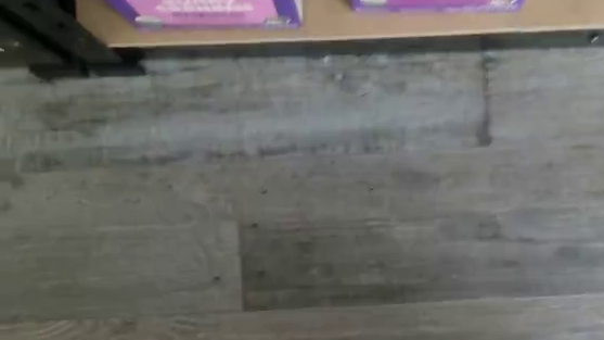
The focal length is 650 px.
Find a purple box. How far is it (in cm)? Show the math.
Pixel: (145, 8)
Endpoints: (117, 9), (300, 9)
Size in the image = 300 - 117 = 183 px
Real size ≈ 13.8 cm
Distance from the camera = focal length * real size / size in the image = 650 * 13.8 / 183 = 49.0 cm
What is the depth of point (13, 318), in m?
0.626
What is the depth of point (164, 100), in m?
0.623
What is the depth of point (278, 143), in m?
0.619
